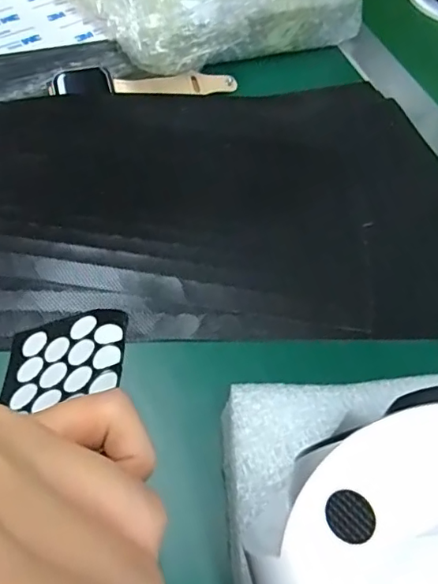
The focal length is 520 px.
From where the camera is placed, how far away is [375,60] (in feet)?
1.38

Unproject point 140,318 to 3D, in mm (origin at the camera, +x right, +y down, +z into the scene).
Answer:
(-39, 12, 257)

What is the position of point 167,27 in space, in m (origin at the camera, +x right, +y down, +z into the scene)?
(-0.034, -0.175, 0.316)

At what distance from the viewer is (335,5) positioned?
36.1 centimetres

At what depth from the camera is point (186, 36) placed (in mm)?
321

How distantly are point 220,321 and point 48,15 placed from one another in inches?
9.47

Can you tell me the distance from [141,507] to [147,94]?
0.908 feet

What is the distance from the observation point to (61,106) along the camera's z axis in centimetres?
30.8

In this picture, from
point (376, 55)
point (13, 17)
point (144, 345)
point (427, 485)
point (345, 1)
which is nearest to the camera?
point (427, 485)

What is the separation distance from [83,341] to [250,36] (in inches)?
10.91

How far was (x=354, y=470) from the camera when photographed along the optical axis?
12.2 centimetres

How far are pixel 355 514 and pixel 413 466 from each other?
16 millimetres

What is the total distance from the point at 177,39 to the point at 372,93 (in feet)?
0.51

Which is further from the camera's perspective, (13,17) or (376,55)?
(376,55)

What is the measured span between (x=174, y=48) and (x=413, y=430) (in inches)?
10.99

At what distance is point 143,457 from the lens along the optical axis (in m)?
0.14

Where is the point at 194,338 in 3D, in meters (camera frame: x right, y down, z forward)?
(-0.013, 0.021, 0.261)

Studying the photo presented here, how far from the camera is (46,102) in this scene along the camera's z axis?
0.31 meters

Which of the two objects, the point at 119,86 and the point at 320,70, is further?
the point at 320,70

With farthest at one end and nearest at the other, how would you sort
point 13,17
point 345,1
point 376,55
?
point 376,55, point 345,1, point 13,17

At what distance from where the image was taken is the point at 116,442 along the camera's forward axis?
136 millimetres

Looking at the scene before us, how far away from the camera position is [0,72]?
0.30 metres

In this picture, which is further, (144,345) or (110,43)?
(110,43)
